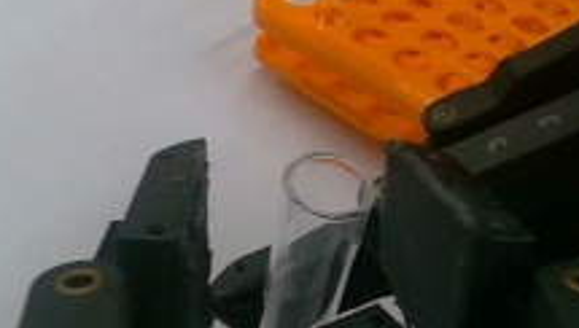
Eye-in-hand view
[request] In the actual world, pixel (405,227) is how far from pixel (289,103)? A rough figure will do.
[reply] ~22 cm
[request] Pick the farther one: pixel (456,280) or pixel (284,33).
[reply] pixel (284,33)
[request] Camera-to-pixel (405,227) range? A rough figure will do.
[reply] ~9 cm
